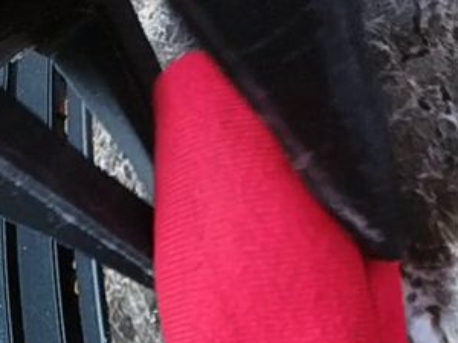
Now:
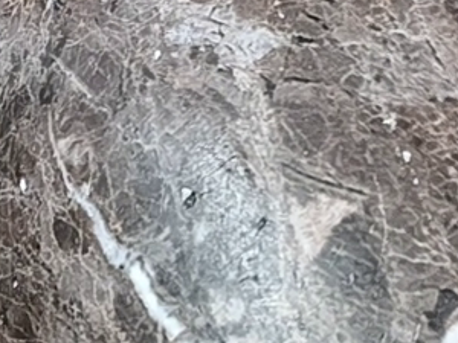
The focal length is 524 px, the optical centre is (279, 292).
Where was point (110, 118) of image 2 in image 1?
[396, 63]
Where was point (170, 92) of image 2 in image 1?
out of view
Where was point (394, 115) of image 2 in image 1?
out of view
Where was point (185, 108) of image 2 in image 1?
out of view
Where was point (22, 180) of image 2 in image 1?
hidden
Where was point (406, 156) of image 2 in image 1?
out of view
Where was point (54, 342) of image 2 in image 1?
out of view
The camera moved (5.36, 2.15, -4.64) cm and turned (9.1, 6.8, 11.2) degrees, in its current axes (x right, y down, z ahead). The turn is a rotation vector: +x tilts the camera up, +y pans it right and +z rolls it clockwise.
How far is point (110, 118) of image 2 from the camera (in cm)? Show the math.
Match in image 1: (396, 63)
Lens distortion: too large to triangulate
Estimated depth ≈ 14.4 cm
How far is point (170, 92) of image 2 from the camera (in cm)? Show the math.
Match in image 1: out of view, so can't triangulate
Estimated depth ≈ 13.5 cm
